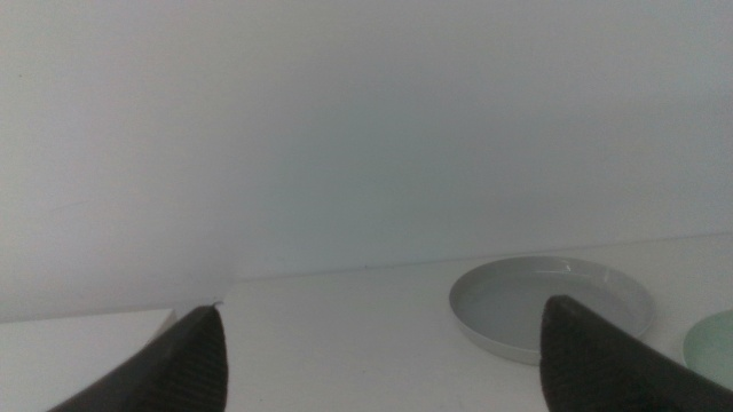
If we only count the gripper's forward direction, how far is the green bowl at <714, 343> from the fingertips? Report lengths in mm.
approx. 250 mm
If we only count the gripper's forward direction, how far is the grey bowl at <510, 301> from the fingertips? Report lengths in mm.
approx. 359 mm
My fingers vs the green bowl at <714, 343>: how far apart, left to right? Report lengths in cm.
right: 28.1 cm
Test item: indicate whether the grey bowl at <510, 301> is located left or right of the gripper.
right
